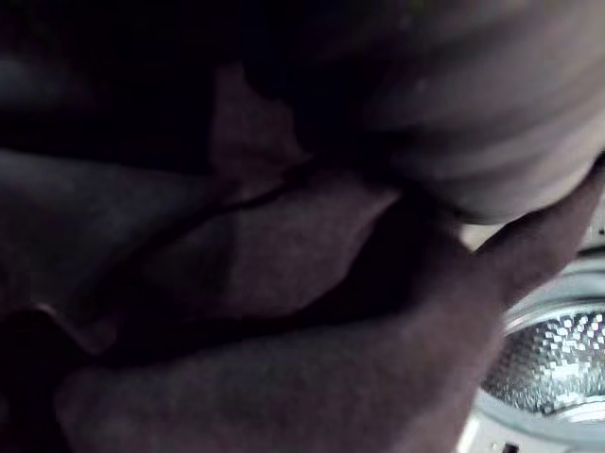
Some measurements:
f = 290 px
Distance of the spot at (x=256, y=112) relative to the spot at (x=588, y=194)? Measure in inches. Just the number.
3.7
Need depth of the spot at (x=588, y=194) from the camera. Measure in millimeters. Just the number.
79
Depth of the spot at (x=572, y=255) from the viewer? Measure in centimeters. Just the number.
8.0
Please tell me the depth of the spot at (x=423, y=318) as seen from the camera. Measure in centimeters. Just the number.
6.6
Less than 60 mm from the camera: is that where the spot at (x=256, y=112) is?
No.
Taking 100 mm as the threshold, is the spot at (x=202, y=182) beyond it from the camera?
No.
